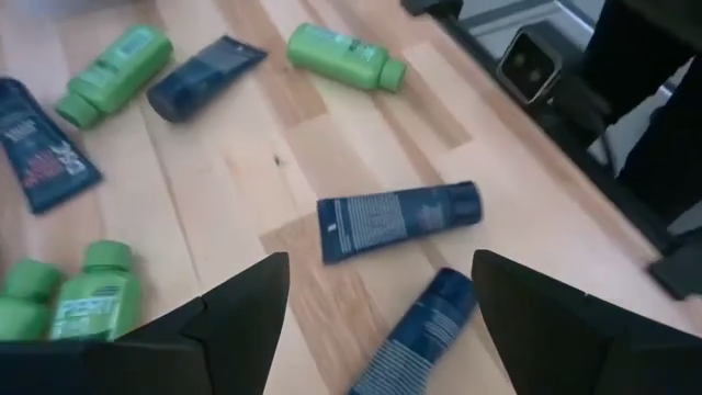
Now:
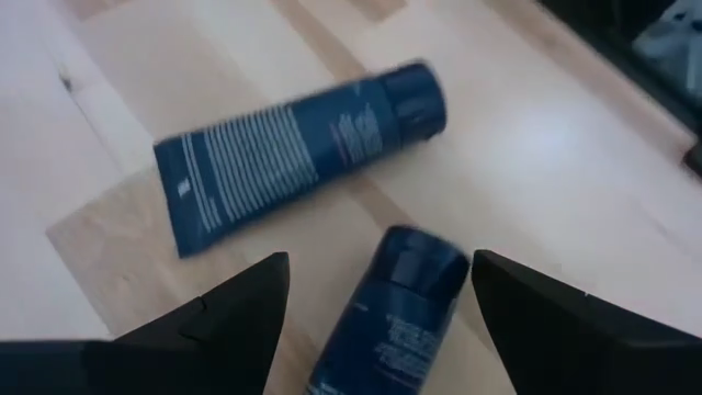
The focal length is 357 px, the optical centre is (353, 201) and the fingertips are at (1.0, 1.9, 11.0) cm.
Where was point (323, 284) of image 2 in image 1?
[398, 294]
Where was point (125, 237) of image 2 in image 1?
[296, 247]
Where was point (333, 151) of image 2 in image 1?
[417, 223]
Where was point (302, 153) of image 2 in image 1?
[400, 220]
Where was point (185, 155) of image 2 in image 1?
[335, 210]
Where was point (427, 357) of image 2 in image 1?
[452, 336]
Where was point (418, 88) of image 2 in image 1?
[467, 196]
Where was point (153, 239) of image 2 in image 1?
[310, 251]
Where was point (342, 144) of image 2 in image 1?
[422, 219]
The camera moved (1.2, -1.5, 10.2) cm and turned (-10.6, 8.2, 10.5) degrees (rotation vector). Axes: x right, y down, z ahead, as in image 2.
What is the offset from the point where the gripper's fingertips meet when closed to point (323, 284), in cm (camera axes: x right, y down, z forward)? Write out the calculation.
In image 1: (398, 294)
Lens distortion: small
Corrected for the turn = (398, 294) rotated by (10.6, -8.2, -10.5) degrees = (356, 221)
Shift in y = 221 - 284 = -63 px
Pixels from centre = 221 - 201 = 20 px
Depth = (focal length * move down - pixels from centre * move ahead) / shift = (357 * (-1.5) - 20 * 10.2) / (-63) = (-535.5 - 204) / (-63) = -739.5 / (-63) = 11.7 cm
Right of the camera = (x - centre x) * depth / focal length = (323 - 353) * 11.7 / 357 = -1.0 cm
Down from the camera = (y - centre y) * depth / focal length = (284 - 201) * 11.7 / 357 = 2.7 cm
Offset = (right, down, depth) - fingertips = (-1.0, 2.7, 11.7) - (1.0, 1.9, 11.0) = (-2.0, 0.8, 0.7) cm
Between the fingers? maybe
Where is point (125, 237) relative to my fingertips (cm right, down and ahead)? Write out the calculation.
In image 1: (296, 247)
Lens distortion: small
Corrected for the turn = (296, 247) rotated by (10.6, -8.2, -10.5) degrees = (247, 196)
Shift in x = 247 - 125 = 122 px
Pixels from centre = 247 - 353 = -106 px
Depth = (focal length * move right - pixels from centre * move ahead) / shift = (357 * 1.2 - (-106) * 10.2) / 122 = (428.4 - (-1081.2)) / 122 = 1509.6 / 122 = 12.4 cm
Right of the camera = (x - centre x) * depth / focal length = (125 - 353) * 12.4 / 357 = -7.9 cm
Down from the camera = (y - centre y) * depth / focal length = (237 - 201) * 12.4 / 357 = 1.3 cm
Offset = (right, down, depth) - fingertips = (-7.9, 1.3, 12.4) - (1.0, 1.9, 11.0) = (-8.9, -0.6, 1.4) cm
Between the fingers? no
